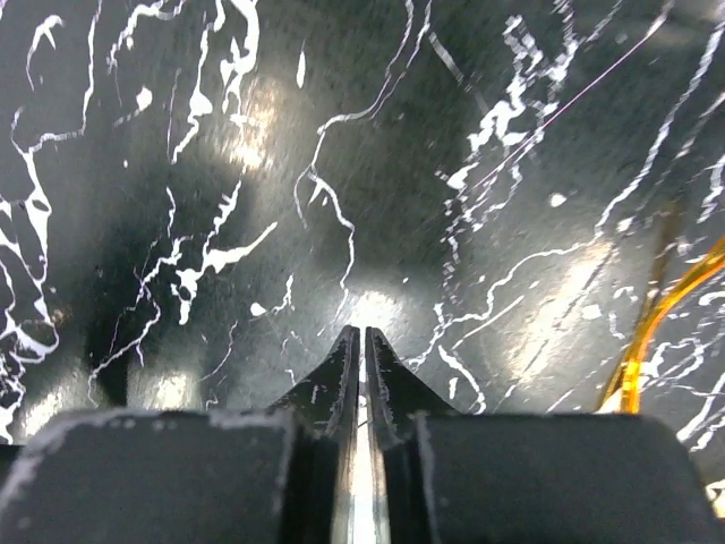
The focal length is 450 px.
Can you measure the point at (292, 197) to the point at (283, 112) (centimeters)?
3.1
Quick one: depth of the point at (292, 197) (centimeters)?
16.9
What's the distance from my viewpoint to the point at (639, 302) (centimeters)?
17.3
